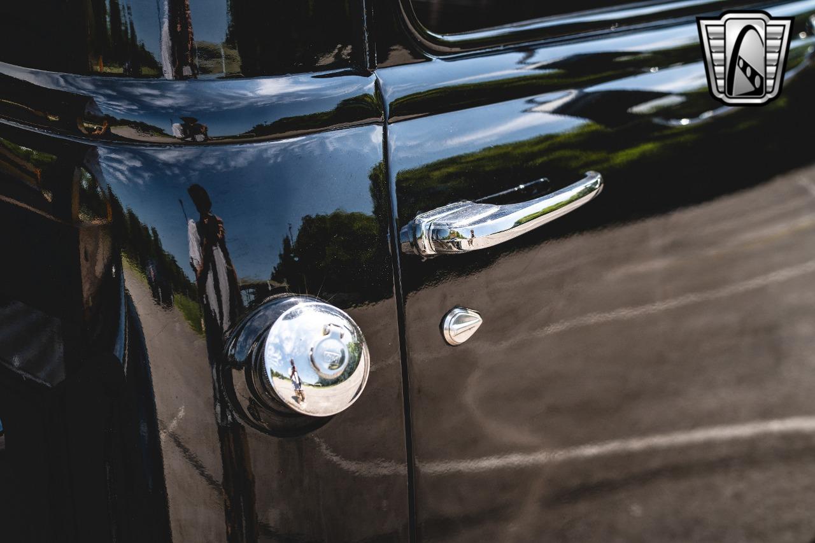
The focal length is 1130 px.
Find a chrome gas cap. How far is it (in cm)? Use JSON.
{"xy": [316, 359], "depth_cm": 66.6}
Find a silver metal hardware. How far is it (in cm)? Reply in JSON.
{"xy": [491, 220], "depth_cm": 74.4}
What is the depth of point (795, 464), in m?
1.090
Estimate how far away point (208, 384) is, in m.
0.678
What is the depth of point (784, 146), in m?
1.005
